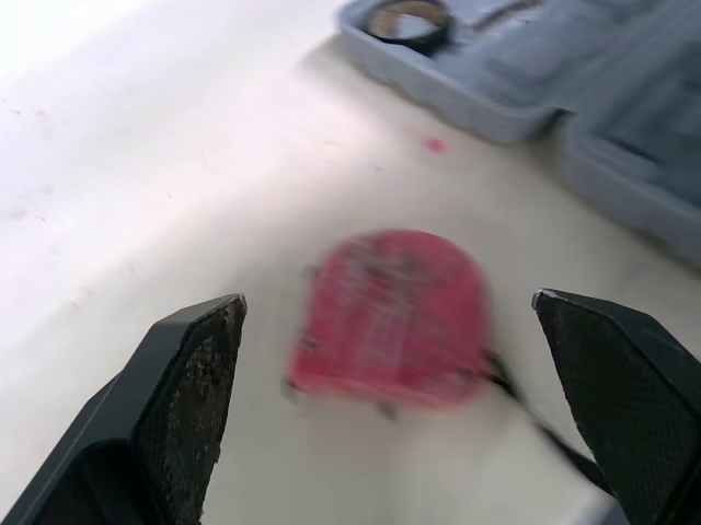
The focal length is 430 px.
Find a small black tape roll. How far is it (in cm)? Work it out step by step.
Pixel: (380, 26)
Edges: (365, 27), (449, 27)
Size in pixels = 449 − 365 = 84 px
Physical size ≈ 4.1 cm
Distance = focal length × physical size ÷ size in pixels = 430 × 4.1 ÷ 84 = 21.0 cm
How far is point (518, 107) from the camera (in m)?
0.171
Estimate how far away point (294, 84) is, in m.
0.207
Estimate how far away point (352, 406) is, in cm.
12.2
